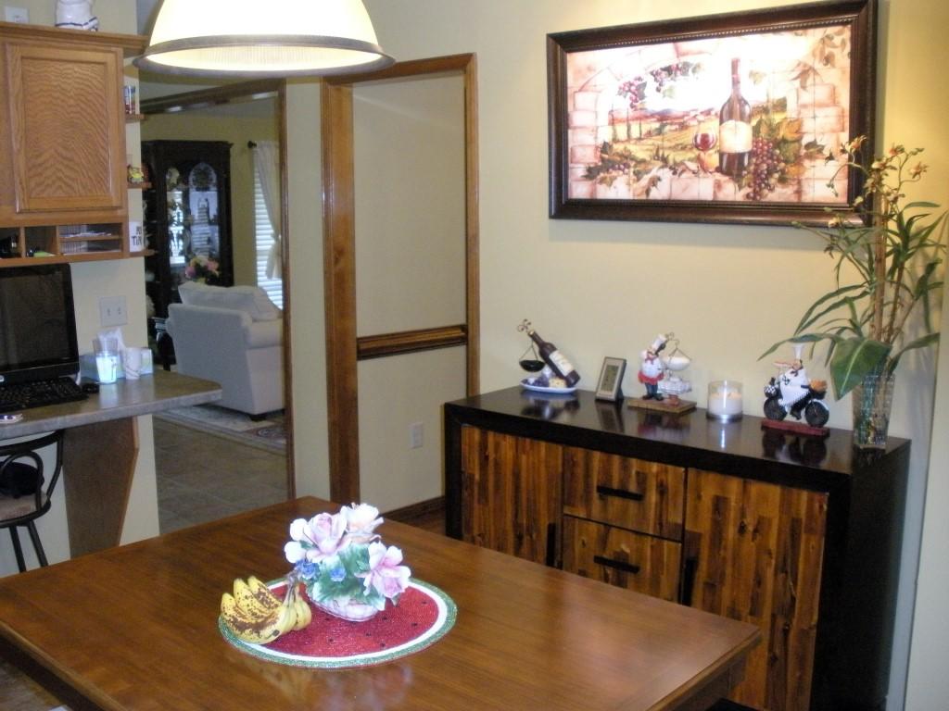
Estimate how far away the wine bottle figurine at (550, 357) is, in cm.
348.6
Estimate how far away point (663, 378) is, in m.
3.097
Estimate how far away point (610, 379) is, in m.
3.251
